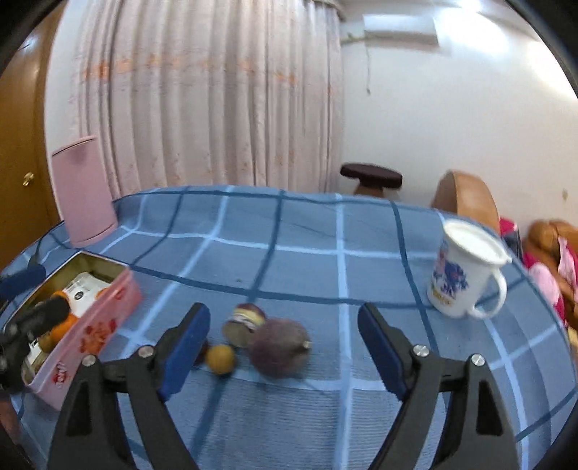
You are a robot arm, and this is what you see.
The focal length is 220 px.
Input: I'd like the distance from the camera to the spot at pixel (344, 71). Roughly is fine.
Output: 184cm
Input: I'd like the distance from the camera to the spot at pixel (287, 133). Roughly is fine.
Output: 163cm
Input: I'd like the distance from the camera to the spot at pixel (165, 125). Roughly is fine.
Output: 92cm
Input: I'd like the distance from the camera to the spot at pixel (451, 181). Roughly is fine.
Output: 103cm
Input: I'd like the distance from the camera to the spot at pixel (287, 209). Roughly is fine.
Output: 38cm
Input: I'd like the distance from the camera to the spot at pixel (343, 95). Roughly is fine.
Output: 197cm
Input: camera to the spot at pixel (148, 273) distance pls
Roughly is fine.
Output: 28cm
